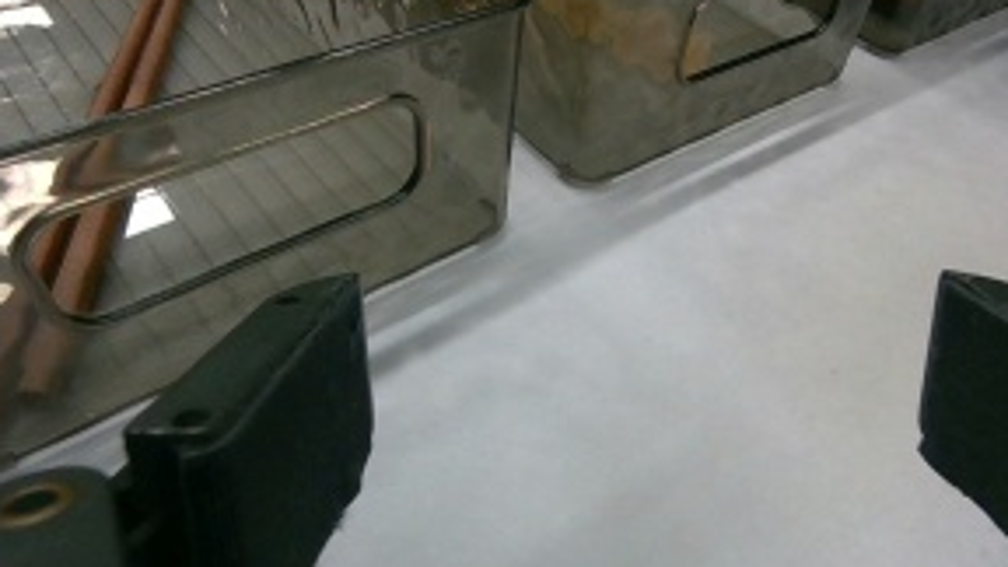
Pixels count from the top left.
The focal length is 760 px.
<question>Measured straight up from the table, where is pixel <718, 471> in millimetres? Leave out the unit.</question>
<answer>0</answer>
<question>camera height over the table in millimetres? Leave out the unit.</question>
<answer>159</answer>
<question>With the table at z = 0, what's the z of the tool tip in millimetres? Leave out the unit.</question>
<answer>78</answer>
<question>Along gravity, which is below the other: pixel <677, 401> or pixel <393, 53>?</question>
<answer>pixel <677, 401></answer>
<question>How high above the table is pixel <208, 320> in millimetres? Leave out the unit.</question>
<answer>19</answer>
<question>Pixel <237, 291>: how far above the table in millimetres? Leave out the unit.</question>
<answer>24</answer>
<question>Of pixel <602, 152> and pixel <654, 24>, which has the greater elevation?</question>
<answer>pixel <654, 24></answer>
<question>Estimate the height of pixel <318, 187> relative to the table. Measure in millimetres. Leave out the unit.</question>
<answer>43</answer>
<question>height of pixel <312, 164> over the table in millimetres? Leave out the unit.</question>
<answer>47</answer>
